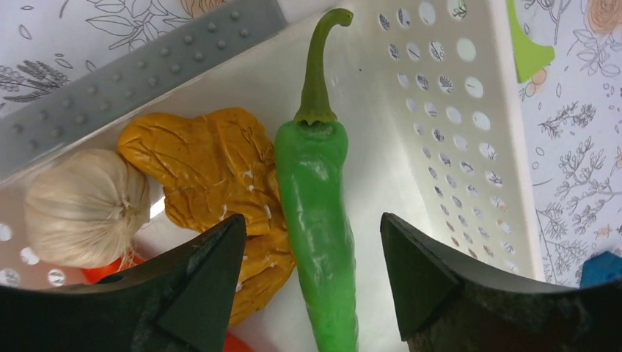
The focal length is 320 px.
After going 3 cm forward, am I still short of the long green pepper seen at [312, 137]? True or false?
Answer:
False.
